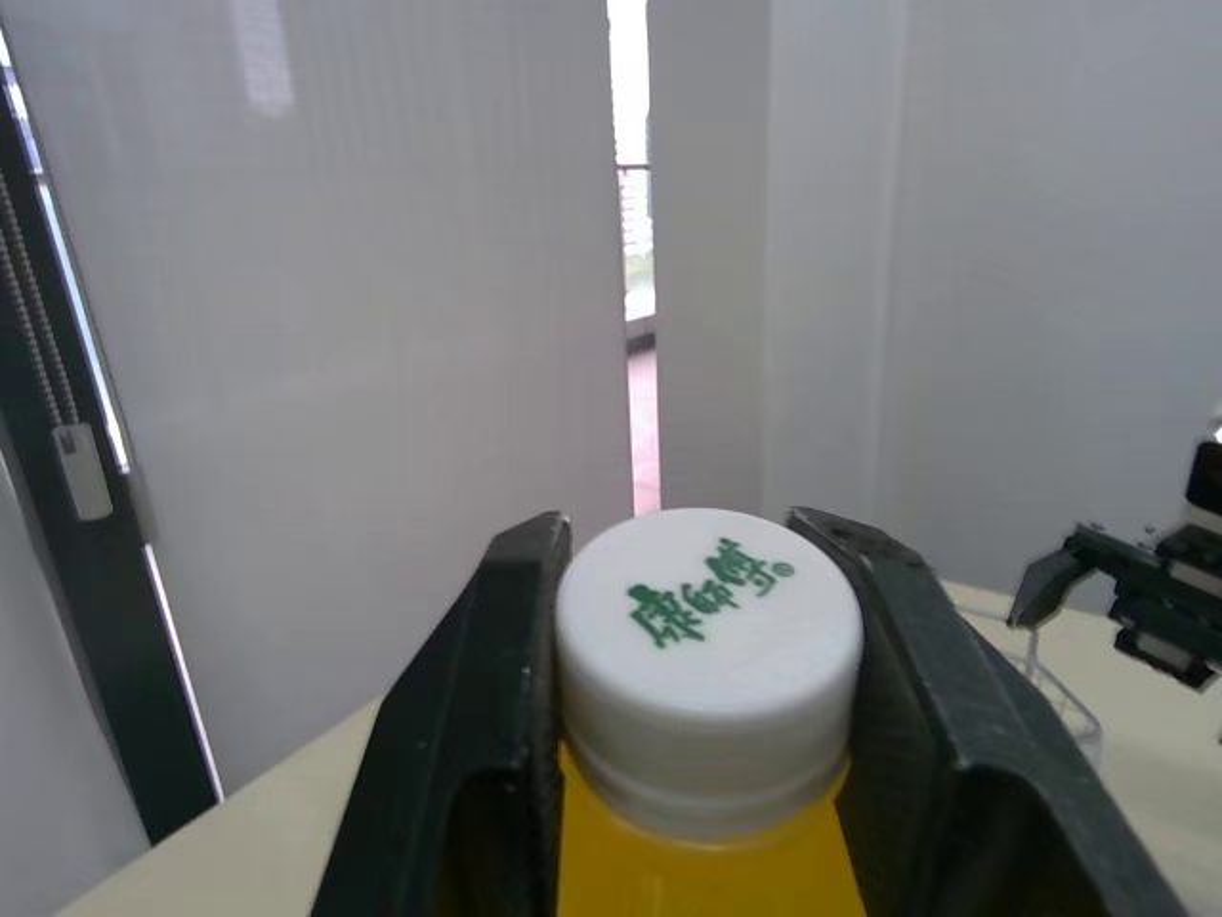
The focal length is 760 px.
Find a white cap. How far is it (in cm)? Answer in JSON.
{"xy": [711, 629], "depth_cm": 7.1}
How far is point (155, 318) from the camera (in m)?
0.631
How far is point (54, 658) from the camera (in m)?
0.627
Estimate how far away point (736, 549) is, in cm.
8.2
